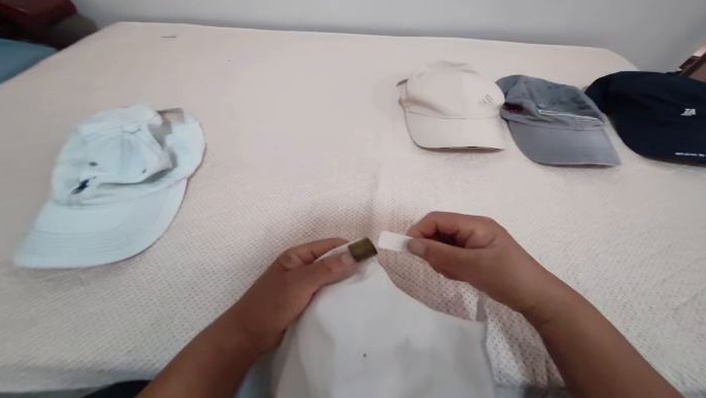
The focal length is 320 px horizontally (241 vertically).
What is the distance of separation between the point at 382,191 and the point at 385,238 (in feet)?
0.553

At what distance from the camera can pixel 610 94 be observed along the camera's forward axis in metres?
0.508

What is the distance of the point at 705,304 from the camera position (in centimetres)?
36.8

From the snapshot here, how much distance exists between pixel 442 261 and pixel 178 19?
0.902 metres

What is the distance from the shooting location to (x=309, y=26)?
0.643 metres

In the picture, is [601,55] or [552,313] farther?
[601,55]

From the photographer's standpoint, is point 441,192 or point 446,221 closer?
point 446,221

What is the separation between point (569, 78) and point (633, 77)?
11.8 cm

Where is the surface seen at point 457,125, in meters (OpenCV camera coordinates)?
(0.159, -0.146, 0.453)

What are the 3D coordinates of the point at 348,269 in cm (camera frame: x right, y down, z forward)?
(-0.2, 6.9, 27.8)

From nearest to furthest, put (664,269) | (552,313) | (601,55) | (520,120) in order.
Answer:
(552,313), (664,269), (520,120), (601,55)

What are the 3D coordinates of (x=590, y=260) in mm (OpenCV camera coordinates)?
(274, 90, 389)

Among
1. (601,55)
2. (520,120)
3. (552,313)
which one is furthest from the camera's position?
(601,55)

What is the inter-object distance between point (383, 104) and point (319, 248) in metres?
0.369

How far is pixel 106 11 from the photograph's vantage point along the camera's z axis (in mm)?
732

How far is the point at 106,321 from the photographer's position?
363mm

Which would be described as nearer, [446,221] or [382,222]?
[446,221]

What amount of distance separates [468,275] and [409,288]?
0.129 meters

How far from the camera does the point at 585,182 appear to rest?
1.466 ft

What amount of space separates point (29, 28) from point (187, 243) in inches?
30.64

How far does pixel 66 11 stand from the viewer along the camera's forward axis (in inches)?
24.31

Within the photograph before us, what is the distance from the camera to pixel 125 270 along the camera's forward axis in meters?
0.390

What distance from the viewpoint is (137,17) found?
708 millimetres
